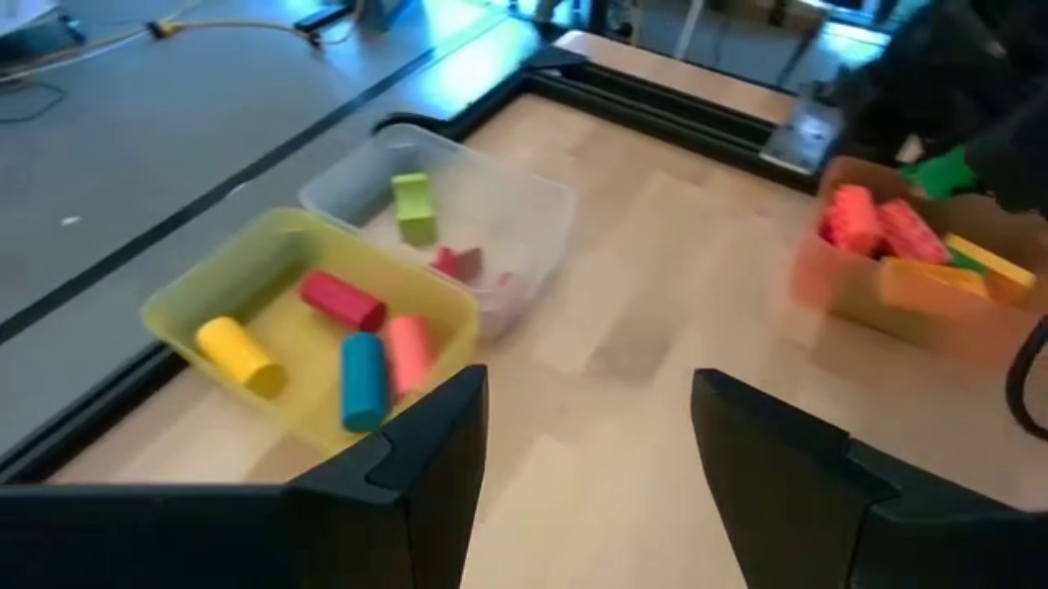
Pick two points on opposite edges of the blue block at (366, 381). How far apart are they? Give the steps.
Actual size ≈ 2.9 cm
Opposite edges: (341, 383), (387, 381)
Size in pixels = √((387 - 341)² + (383 - 381)²) = 46 px
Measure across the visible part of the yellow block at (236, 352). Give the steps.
Actual size ≈ 6.7 cm
Opposite edges: (207, 323), (276, 393)
Size in pixels = √((276 - 207)² + (393 - 323)²) = 98 px
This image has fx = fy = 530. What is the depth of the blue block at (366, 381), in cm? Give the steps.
Distance = focal length · actual size / size in pixels = 530 · 2.9 / 46 = 33.4 cm
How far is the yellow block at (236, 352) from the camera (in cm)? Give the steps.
Distance = focal length · actual size / size in pixels = 530 · 6.7 / 98 = 36.2 cm
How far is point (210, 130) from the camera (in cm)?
205.8
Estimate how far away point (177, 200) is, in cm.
179.0
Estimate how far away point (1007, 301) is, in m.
0.421
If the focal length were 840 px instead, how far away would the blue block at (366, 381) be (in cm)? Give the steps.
Distance = focal length · actual size / size in pixels = 840 · 2.9 / 46 = 53.0 cm
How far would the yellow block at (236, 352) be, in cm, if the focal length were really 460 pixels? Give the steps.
Distance = focal length · actual size / size in pixels = 460 · 6.7 / 98 = 31.4 cm
